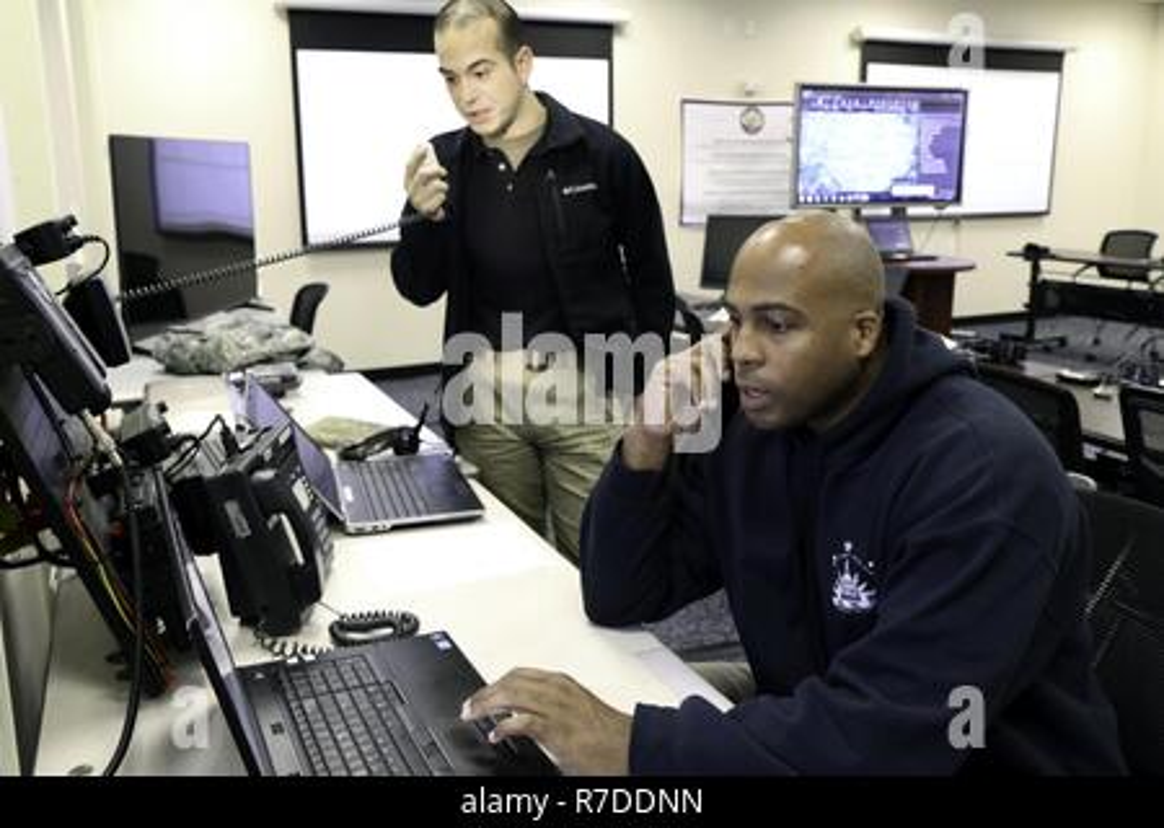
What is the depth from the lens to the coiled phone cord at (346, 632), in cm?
131.3
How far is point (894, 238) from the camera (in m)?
5.812
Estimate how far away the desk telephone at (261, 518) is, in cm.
130.1
